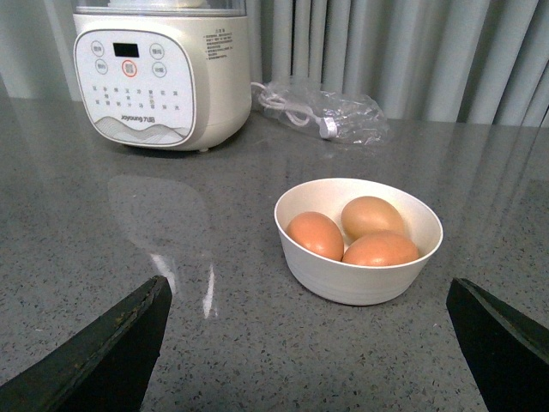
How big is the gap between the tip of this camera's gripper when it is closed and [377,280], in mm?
121

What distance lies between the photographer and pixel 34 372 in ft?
0.206

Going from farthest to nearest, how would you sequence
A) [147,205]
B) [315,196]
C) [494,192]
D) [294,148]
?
[294,148] → [494,192] → [147,205] → [315,196]

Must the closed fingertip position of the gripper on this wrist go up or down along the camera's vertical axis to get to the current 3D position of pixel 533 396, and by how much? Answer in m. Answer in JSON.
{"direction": "down", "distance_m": 0.017}

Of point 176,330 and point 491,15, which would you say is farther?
point 491,15

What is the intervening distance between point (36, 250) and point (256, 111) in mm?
468

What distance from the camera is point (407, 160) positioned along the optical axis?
472mm

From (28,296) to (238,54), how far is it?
0.355 metres

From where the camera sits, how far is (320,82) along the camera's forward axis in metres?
0.634

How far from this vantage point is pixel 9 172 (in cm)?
41.5

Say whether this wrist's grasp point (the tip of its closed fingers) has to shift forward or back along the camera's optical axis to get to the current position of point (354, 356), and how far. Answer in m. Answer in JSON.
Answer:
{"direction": "forward", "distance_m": 0.101}

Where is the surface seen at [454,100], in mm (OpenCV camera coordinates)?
(328, -201, 622)

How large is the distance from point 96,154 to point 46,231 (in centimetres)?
18.7

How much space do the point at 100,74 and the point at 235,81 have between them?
160 millimetres

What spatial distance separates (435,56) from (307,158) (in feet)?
1.137

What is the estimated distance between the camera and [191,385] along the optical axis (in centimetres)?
18.4

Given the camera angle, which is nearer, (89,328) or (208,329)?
(89,328)

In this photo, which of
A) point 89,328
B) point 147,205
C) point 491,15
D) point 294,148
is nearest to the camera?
point 89,328

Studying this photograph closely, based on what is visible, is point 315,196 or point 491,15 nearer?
point 315,196

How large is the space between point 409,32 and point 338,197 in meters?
0.431

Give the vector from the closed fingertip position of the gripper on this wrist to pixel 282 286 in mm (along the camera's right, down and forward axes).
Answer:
(-2, 33, 151)

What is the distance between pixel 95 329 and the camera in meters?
0.075

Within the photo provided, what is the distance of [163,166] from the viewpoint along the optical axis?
0.432 metres

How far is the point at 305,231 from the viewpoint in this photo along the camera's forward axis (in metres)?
0.242

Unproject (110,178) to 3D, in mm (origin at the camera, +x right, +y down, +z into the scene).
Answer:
(-194, -37, 399)

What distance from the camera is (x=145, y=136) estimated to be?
16.75 inches

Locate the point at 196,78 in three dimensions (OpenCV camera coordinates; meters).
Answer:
(-0.090, -0.150, 0.386)
